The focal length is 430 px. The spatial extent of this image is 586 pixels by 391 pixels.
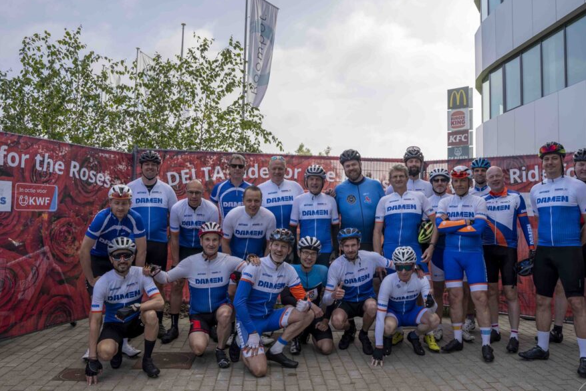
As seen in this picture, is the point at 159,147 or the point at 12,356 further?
the point at 159,147

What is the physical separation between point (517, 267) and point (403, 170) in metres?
1.98

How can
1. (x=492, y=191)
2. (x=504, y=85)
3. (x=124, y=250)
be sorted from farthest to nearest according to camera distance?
(x=504, y=85) > (x=492, y=191) > (x=124, y=250)

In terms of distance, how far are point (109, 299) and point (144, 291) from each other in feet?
1.28

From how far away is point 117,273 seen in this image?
5092mm

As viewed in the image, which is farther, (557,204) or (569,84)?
(569,84)

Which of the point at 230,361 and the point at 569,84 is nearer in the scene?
the point at 230,361

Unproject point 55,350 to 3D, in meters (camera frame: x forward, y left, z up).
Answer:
(5.73, 3.09, -2.01)

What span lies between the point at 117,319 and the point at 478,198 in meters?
4.82

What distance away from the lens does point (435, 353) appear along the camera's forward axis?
5676mm

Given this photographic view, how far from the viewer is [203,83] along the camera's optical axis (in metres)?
13.7

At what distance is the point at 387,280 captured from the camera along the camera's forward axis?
18.2ft

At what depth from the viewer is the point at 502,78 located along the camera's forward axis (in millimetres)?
17254

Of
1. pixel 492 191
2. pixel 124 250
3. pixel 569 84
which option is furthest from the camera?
pixel 569 84

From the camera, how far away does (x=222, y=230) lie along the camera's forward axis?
6243 mm

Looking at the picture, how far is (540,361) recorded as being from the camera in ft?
17.4

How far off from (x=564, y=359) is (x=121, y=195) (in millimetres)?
5958

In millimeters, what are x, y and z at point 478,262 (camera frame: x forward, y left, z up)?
(5514, -2412, -870)

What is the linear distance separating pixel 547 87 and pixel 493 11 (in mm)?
5248

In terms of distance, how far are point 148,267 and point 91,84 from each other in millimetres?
11674

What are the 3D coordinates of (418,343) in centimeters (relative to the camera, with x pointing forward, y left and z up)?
(566, -167, -196)

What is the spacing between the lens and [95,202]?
7315 millimetres

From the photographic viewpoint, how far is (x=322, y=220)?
20.4ft
